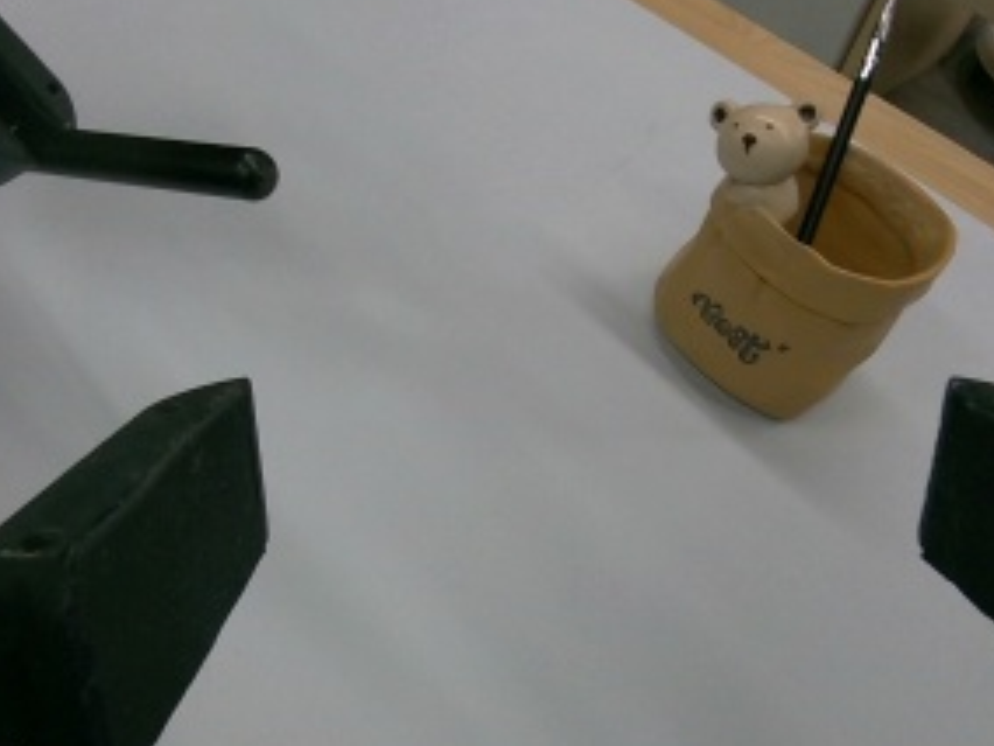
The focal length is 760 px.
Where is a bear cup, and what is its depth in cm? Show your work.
Position in the image: (789, 306)
Opposite edges: (691, 363), (860, 148)
Size in the image = sqrt((860 - 691)**2 + (363 - 148)**2) = 273 px
True size ~ 9.7 cm
Distance from the camera = focal length * true size / size in the image = 760 * 9.7 / 273 = 27.0 cm
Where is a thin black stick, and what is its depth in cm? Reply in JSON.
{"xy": [841, 152], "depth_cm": 26.6}
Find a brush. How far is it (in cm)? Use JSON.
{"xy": [159, 162], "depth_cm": 17.4}
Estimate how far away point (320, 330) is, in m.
0.284
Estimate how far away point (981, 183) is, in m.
0.442
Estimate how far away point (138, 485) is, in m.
0.069
